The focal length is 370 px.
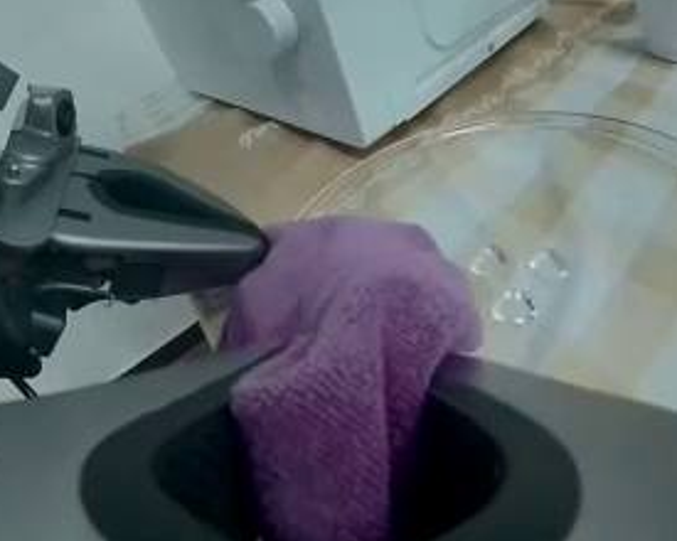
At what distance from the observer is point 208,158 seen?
34.0cm

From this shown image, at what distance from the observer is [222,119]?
38.7 cm

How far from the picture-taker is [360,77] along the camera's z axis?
0.664 ft

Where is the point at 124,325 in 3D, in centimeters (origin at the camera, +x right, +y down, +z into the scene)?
(-60.5, 18.2, 100.5)

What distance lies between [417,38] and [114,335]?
3.636ft

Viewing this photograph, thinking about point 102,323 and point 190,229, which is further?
point 102,323

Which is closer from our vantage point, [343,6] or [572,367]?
[572,367]

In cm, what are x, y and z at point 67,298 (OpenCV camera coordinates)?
(-12.2, 1.9, 15.2)

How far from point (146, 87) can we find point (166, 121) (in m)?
0.35

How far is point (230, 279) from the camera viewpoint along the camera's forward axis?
18.1cm

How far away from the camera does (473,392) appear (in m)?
0.08

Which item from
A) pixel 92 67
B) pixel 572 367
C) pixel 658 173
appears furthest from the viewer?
pixel 92 67

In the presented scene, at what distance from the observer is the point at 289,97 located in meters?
0.26

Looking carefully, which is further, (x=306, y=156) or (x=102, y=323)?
(x=102, y=323)

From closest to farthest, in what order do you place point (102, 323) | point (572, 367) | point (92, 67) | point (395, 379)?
point (395, 379) < point (572, 367) < point (92, 67) < point (102, 323)

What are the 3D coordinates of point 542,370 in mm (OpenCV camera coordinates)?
(76, 41, 135)

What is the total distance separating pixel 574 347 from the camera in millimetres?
134

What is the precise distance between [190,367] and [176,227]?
86mm

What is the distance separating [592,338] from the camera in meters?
0.13

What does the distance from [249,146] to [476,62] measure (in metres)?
0.22

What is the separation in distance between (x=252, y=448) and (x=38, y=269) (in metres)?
0.12

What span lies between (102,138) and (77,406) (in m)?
0.85

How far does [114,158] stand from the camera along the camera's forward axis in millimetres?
177
